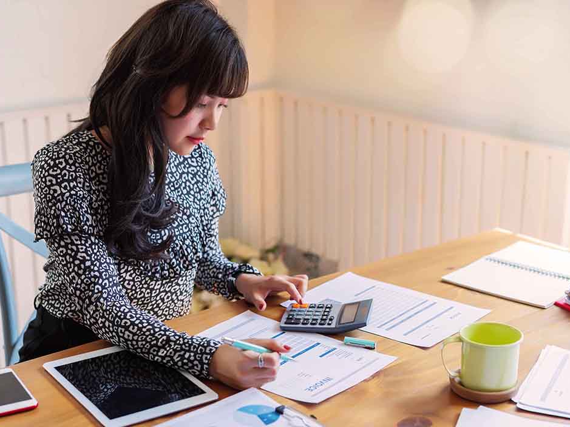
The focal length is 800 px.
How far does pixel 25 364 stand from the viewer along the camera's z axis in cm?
122

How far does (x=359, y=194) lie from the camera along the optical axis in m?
2.81

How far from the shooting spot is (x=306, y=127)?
2925mm

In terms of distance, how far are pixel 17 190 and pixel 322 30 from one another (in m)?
1.46

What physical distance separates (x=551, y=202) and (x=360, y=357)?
1.21m

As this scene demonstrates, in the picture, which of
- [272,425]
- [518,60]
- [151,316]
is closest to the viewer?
[272,425]

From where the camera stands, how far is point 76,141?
1.41 m

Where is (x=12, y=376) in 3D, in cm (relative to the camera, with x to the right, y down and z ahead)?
(-40, 24, 118)

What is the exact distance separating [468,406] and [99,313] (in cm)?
59

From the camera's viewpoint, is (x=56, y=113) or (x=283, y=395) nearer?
(x=283, y=395)

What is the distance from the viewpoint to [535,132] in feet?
7.54

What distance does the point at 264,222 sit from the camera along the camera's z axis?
3.14 m

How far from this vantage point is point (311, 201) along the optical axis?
9.82 ft

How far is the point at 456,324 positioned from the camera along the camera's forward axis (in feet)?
4.47

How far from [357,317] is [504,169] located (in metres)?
1.17

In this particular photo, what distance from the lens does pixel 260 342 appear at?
1.19 metres

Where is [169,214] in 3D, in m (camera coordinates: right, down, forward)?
(-0.22, 0.00, 1.48)

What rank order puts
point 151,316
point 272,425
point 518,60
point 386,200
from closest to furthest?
point 272,425, point 151,316, point 518,60, point 386,200

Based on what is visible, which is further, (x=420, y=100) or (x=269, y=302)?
(x=420, y=100)

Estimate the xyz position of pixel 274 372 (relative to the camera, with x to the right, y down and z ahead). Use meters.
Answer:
(-0.01, 0.23, 1.14)

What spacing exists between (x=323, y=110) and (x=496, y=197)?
0.74 meters

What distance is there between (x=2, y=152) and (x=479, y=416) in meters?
1.79
